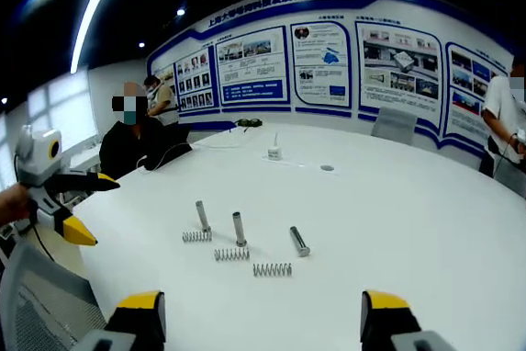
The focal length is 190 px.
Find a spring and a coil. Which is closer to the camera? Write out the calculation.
Spring: pixel (275, 269), depth ≈ 25.0 cm
Coil: pixel (190, 237), depth ≈ 31.6 cm
Comparison: 25.0 < 31.6
Answer: spring
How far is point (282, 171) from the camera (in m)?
0.528
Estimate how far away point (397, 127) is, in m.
1.266
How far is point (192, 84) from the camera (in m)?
2.816
